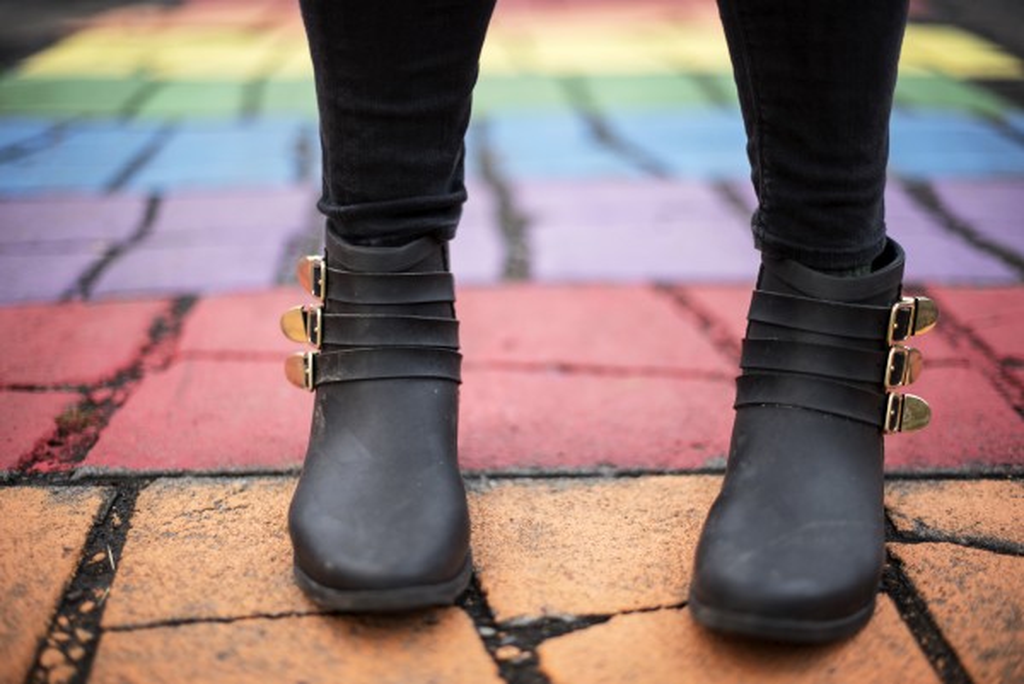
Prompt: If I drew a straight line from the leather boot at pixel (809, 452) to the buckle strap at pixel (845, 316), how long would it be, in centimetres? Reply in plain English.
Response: ~7.9 cm

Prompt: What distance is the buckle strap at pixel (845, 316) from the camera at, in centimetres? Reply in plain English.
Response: Maybe 83.8 cm.

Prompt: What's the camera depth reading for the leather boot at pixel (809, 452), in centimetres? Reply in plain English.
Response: Around 83.8 cm.

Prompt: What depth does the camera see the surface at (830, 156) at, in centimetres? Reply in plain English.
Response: 81.8 cm, roughly.

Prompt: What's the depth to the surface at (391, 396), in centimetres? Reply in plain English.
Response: I'd estimate 86.4 cm.

